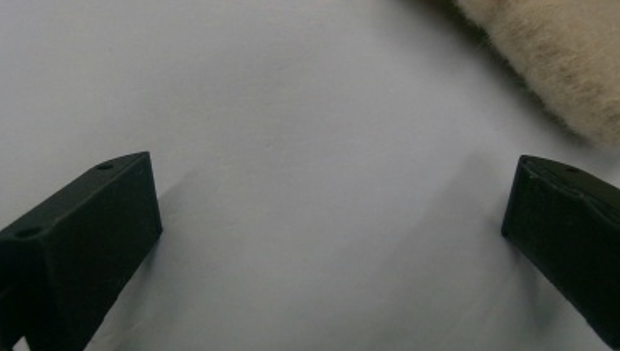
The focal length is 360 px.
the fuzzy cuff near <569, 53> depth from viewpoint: 0.103 m
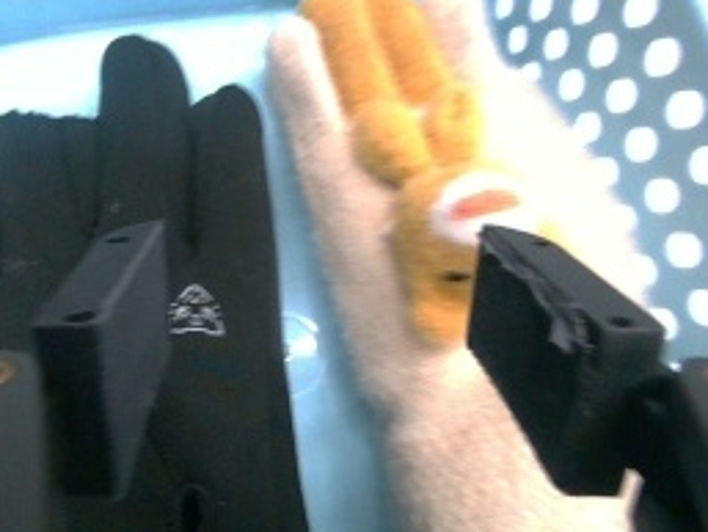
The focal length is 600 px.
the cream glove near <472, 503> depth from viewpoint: 0.142 m
